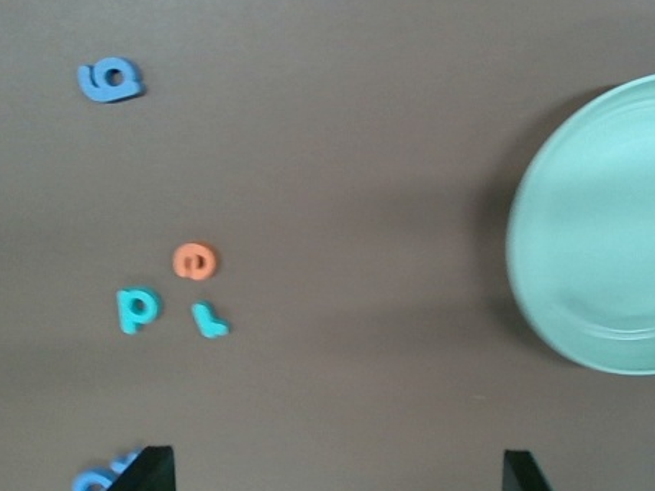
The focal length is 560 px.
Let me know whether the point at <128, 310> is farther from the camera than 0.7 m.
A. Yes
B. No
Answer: B.
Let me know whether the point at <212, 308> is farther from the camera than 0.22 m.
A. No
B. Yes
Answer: B.
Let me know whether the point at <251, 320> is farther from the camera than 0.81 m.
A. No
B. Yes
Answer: A.
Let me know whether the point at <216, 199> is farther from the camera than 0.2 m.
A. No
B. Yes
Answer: B.
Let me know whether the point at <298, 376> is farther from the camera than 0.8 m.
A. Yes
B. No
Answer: B.
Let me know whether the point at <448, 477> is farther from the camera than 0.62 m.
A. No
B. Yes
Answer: A.
